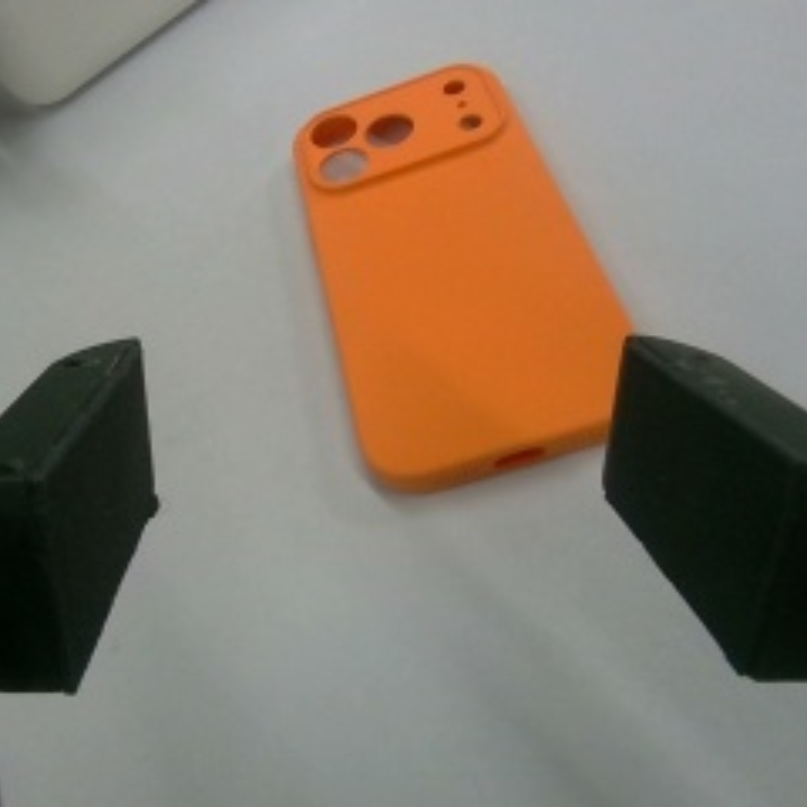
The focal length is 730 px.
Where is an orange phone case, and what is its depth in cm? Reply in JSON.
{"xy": [475, 311], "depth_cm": 19.3}
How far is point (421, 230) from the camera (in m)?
0.215
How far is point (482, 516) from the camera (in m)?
0.174
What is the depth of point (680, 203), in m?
0.207
